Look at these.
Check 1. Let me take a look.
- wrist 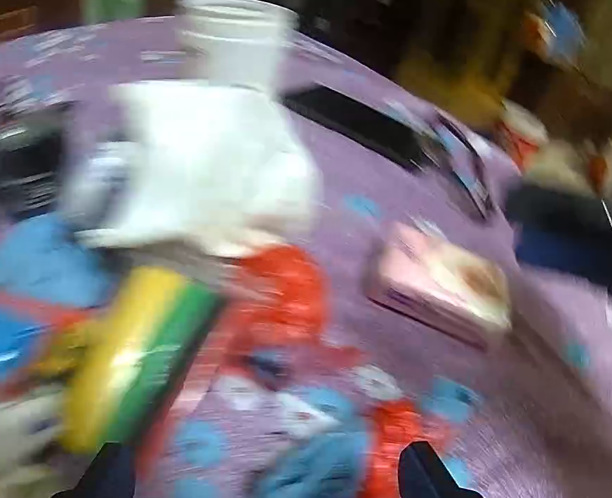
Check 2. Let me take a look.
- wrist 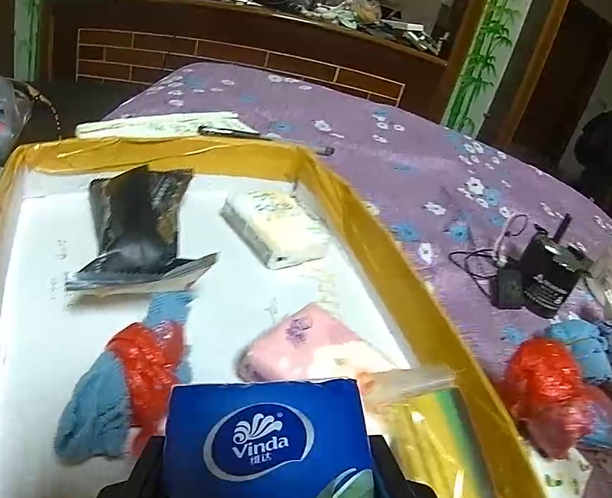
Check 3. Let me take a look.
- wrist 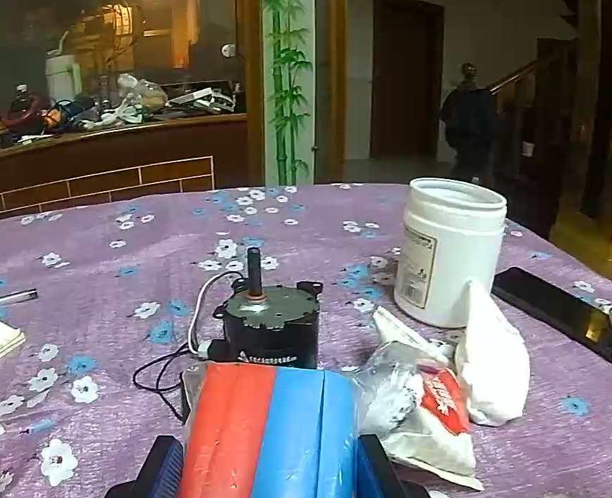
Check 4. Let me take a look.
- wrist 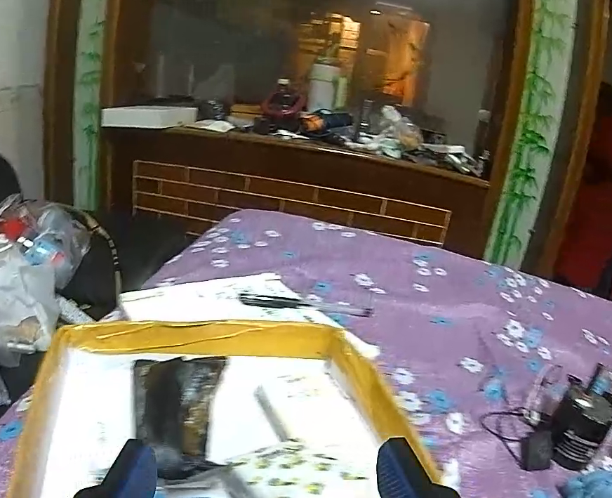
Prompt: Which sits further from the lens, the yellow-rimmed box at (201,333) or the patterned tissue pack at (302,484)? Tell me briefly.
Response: Looks like the yellow-rimmed box.

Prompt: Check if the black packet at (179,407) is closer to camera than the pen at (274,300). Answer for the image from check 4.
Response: Yes.

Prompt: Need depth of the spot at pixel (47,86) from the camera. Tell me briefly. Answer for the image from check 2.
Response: Roughly 106.5 centimeters from the viewpoint.

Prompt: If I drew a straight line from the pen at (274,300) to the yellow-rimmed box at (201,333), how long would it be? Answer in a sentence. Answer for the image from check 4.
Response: I get 14.3 centimeters.

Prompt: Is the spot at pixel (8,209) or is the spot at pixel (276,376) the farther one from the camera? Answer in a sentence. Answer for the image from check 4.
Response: It would be the spot at pixel (8,209).

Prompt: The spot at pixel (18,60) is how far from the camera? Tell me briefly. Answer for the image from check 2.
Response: About 121.0 centimeters.

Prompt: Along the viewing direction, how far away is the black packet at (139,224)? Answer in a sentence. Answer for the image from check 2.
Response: The depth is 20.6 centimeters.

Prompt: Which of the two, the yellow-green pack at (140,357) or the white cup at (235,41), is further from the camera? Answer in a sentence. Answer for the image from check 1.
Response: The white cup, it's more distant.

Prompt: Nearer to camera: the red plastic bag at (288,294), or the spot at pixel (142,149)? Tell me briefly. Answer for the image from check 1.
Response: Looks like the spot at pixel (142,149).

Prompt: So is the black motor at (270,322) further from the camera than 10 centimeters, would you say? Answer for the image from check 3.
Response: Yes.

